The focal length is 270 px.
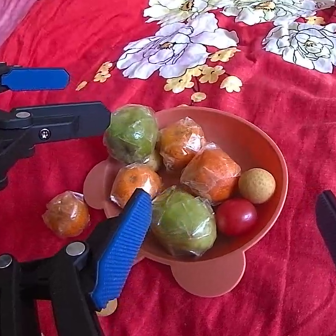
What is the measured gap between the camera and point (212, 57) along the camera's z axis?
0.29 m

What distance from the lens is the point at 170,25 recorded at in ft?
1.29

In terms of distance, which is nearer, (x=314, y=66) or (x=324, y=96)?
(x=324, y=96)

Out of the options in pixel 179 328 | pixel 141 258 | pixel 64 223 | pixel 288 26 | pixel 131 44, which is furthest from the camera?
pixel 131 44

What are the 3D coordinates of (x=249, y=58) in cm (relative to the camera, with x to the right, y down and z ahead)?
(8.7, -12.0, 27.2)

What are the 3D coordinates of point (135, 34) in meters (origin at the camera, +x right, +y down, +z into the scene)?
(-0.060, -0.211, 0.403)

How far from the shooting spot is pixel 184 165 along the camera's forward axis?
8.61 inches

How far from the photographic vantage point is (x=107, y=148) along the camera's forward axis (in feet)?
0.72

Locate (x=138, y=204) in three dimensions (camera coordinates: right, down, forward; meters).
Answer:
(-0.012, 0.015, 0.108)

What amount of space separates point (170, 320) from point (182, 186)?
97 millimetres

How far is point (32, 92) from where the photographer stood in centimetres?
39.4

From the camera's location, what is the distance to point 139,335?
0.536 ft

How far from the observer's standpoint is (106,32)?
0.42 meters

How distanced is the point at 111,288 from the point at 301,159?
174 millimetres

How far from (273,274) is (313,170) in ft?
0.28

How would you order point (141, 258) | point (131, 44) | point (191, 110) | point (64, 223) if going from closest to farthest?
point (141, 258)
point (64, 223)
point (191, 110)
point (131, 44)

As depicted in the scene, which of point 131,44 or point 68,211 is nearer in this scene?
point 68,211

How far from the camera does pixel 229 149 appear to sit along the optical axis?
21.8 cm

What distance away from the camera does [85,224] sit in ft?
0.73

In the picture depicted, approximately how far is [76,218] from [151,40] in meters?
0.28

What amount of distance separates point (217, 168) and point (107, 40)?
339 millimetres

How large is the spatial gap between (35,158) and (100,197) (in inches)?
4.78
